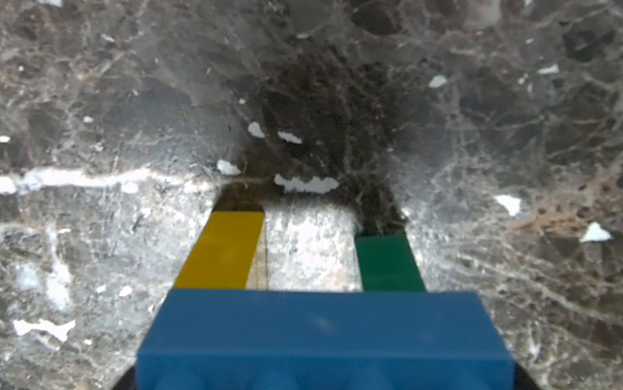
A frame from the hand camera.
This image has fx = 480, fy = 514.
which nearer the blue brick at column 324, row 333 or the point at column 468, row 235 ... blue brick at column 324, row 333
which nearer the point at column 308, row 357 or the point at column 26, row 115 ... point at column 308, row 357
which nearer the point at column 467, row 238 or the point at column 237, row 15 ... point at column 237, row 15
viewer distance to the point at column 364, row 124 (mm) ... 128
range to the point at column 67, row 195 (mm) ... 136
